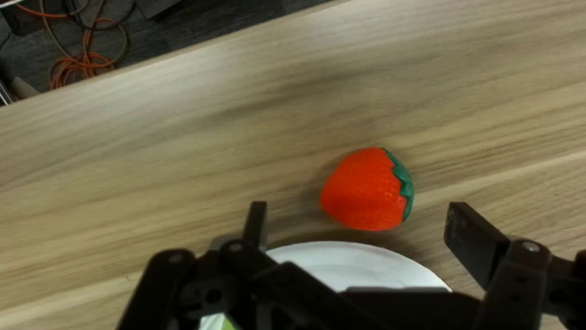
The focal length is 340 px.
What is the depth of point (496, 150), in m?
0.21
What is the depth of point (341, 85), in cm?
19.1
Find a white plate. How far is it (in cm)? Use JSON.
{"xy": [346, 264], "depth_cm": 20.4}
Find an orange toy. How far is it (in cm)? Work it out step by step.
Pixel: (367, 193)
Opposite edges: (337, 166), (404, 219)
Size in pixels = √((404 − 337)² + (219 − 166)²) = 85 px
Real size ≈ 4.4 cm
Distance = focal length × real size / size in pixels = 340 × 4.4 / 85 = 17.6 cm
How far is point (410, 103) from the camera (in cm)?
19.6
